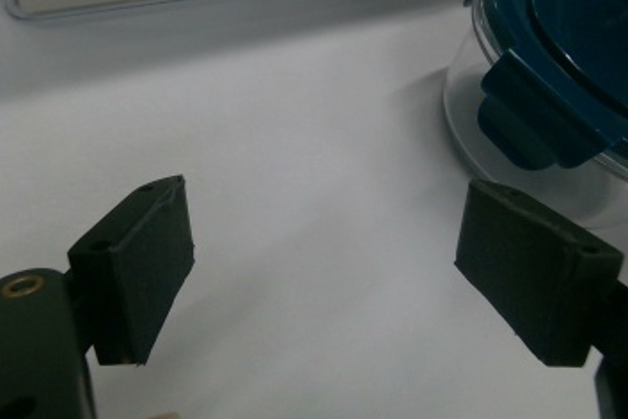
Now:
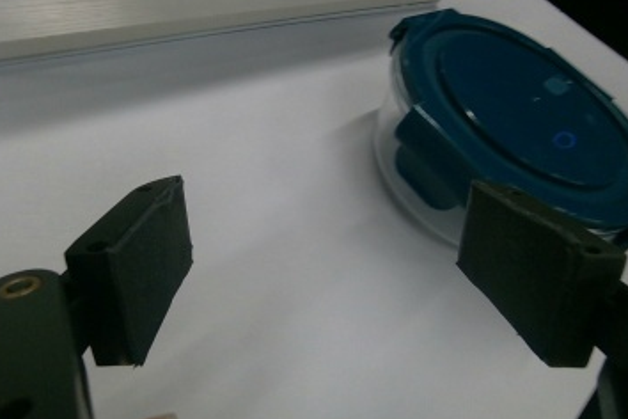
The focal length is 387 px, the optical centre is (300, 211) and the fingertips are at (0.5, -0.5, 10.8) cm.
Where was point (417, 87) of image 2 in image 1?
[510, 30]
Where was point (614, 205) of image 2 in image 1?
out of view
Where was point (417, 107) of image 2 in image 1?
[511, 51]
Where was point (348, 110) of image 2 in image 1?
[413, 69]
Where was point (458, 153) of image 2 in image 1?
[558, 101]
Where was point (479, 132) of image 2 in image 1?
[579, 77]
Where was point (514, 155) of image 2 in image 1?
[621, 104]
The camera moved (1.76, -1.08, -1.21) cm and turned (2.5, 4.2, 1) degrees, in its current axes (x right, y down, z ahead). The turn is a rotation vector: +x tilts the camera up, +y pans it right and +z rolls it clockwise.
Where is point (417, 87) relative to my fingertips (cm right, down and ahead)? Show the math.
Same point in image 1: (510, 30)
Lens distortion: small
Without the rotation = (510, 30) rotated by (-2.5, -4.2, -1) degrees = (468, 53)
Disparity in x = 468 − 417 = 51 px
Pixels from centre = 468 − 300 = 168 px
Depth = (focal length × move right − pixels from centre × move ahead) ÷ disparity = (387 × 1.76 − 168 × (-1.21)) ÷ 51 = (681.12 − (-203.28)) ÷ 51 = 884.4 ÷ 51 = 17.3 cm
Right of the camera = (x − centre x) × depth ÷ focal length = (417 − 300) × 17.3 ÷ 387 = 5.2 cm
Down from the camera = (y − centre y) × depth ÷ focal length = (87 − 211) × 17.3 ÷ 387 = -5.5 cm
From the fingertips = (right, down, depth) − fingertips = (5.2, -5.5, 17.3) − (0.5, -0.5, 10.8) = (4.7, -5.0, 6.5) cm
Would the fingertips close on that exact spot? no
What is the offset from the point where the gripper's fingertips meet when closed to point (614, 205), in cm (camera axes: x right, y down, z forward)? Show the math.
Same point in image 1: out of view, so can't triangulate
Depth ≈ 16.9 cm
Right of the camera ≈ 13.9 cm
Down from the camera ≈ -0.3 cm
From the fingertips = (right, down, depth) − fingertips = (13.9, -0.3, 16.9) − (0.5, -0.5, 10.8) = (13.4, 0.2, 6.1) cm
Would the fingertips close on that exact spot? no
